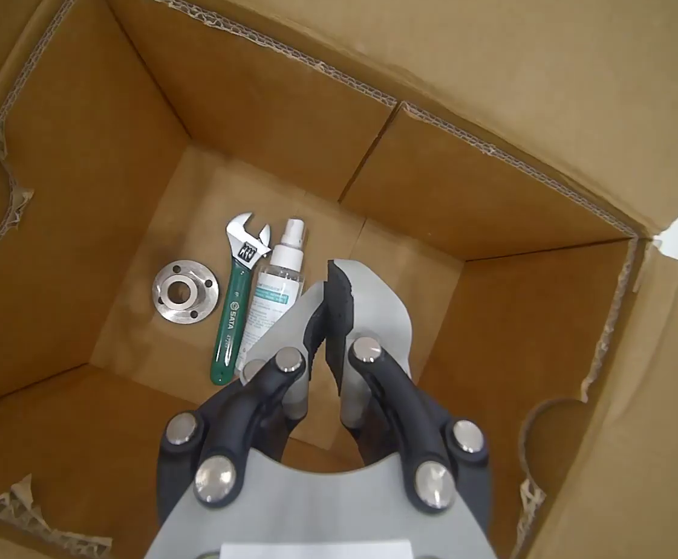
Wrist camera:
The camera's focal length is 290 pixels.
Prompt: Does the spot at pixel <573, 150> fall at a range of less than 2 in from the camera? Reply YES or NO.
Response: NO

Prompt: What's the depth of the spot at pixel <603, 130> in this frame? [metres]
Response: about 0.127 m

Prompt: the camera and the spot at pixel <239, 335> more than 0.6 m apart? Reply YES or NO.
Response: NO

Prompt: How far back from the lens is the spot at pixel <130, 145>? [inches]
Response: about 7.5 in

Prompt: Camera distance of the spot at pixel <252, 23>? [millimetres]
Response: about 122 mm

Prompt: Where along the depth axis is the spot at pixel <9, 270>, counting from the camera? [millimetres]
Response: about 131 mm

